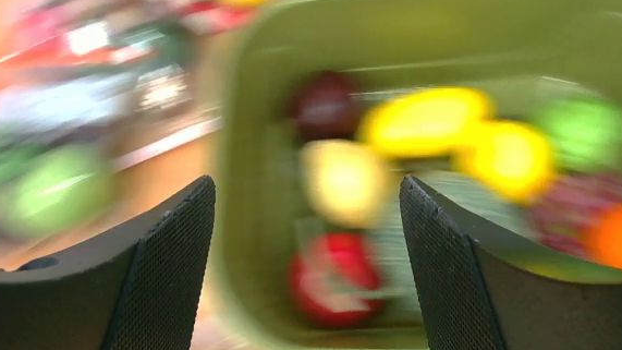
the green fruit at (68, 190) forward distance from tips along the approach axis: 0.138 metres
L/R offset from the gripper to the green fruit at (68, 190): Left 0.234 metres
